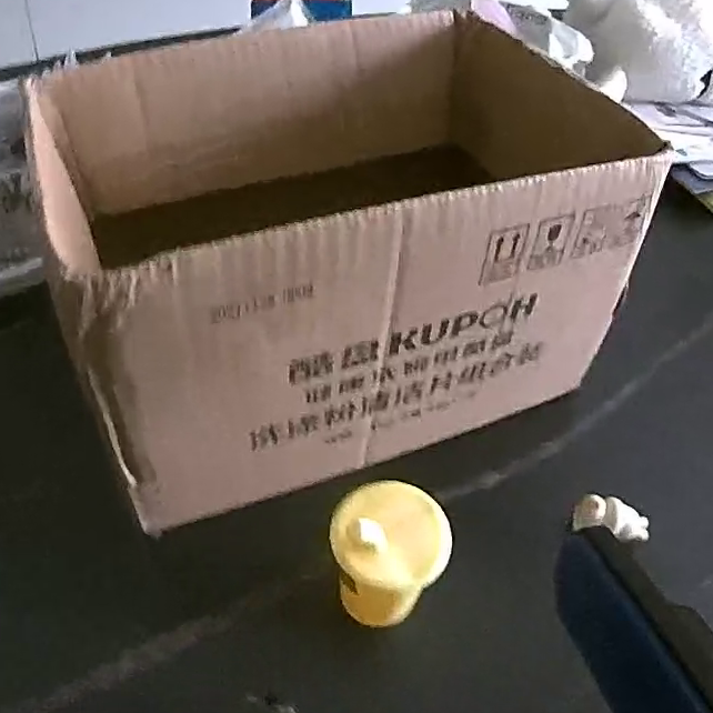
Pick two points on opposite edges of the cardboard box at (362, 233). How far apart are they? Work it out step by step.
Real span ≈ 20.2 cm
Edge pixels: (296, 30), (430, 442)
Apparent span = √((430 - 296)² + (442 - 30)²) = 433 px
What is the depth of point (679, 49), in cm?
45.3
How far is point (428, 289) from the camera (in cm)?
22.9
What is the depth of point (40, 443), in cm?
32.7
